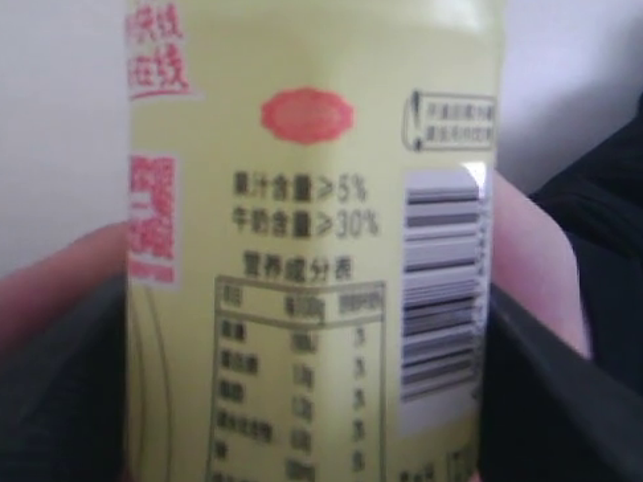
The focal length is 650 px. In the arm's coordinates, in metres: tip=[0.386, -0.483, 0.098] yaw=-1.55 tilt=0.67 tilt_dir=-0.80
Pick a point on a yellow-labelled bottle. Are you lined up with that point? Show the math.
Yellow-labelled bottle: pixel (312, 196)
Where the gripper would land if lowered vertically: (310, 327)
Error right in the image ≈ -0.024 m
Error up in the image ≈ 0.023 m
Image right, in the arm's axes = (cos(yaw), sin(yaw)) = (cos(-1.55), sin(-1.55)) = (0.021, -1.000)
Image up, in the arm's axes = (-sin(yaw), cos(yaw)) = (1.000, 0.021)
Move = error right · image right + error up · image up = -0.024 · (0.021, -1.000) + 0.023 · (1.000, 0.021) = (0.022, 0.024) m
Goal = tip + move = (0.386, -0.483) + (0.022, 0.024) = (0.408, -0.459) m
Distance to move = √(0.022² + 0.024²) = 0.033 m
Lined up (within 0.02 m)? 0.033 ≥ 0.02, so no
